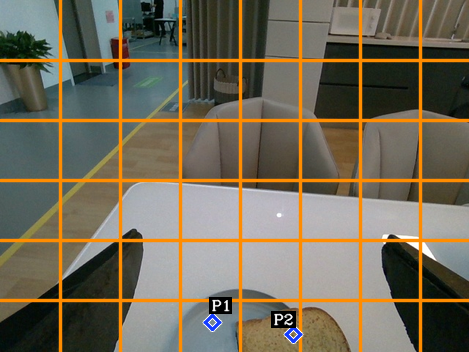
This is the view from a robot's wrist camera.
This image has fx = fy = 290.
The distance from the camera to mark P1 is 44.8 centimetres.
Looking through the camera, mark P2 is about 39.6 centimetres away.
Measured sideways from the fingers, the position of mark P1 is 4.1 centimetres to the left.
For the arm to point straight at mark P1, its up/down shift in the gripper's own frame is 34.4 centimetres down.
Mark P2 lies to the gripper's right.
